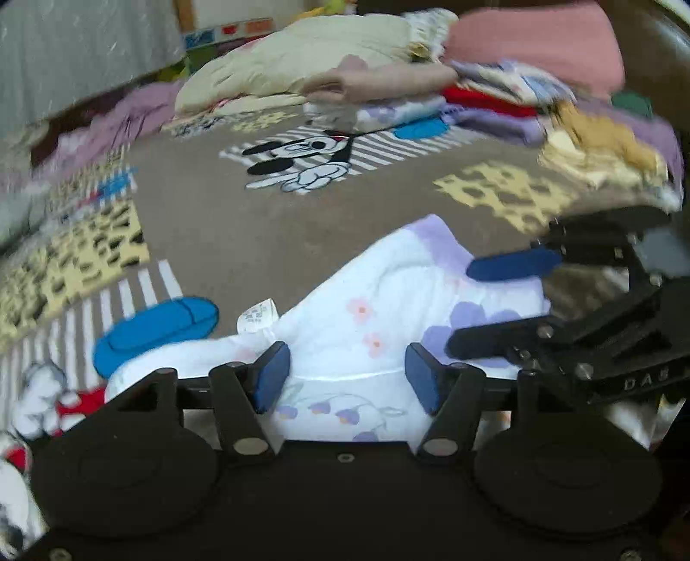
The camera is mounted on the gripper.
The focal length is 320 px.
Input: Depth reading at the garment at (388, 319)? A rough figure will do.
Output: 15 cm.
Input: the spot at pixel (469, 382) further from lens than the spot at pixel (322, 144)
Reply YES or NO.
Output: NO.
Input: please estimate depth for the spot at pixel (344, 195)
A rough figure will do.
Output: 34 cm.
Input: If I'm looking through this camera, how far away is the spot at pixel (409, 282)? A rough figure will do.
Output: 17 cm.
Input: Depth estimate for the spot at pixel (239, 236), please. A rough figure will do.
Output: 30 cm.
